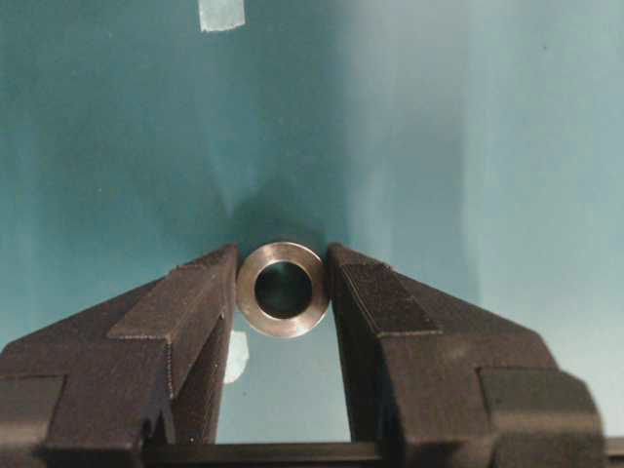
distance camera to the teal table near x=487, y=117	0.148 m
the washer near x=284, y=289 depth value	0.168 m
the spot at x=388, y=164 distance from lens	0.150 m
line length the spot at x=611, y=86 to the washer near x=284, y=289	0.096 m
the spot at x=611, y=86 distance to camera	0.148 m
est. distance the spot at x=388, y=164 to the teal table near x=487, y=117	0.026 m
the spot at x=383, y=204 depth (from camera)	0.151 m
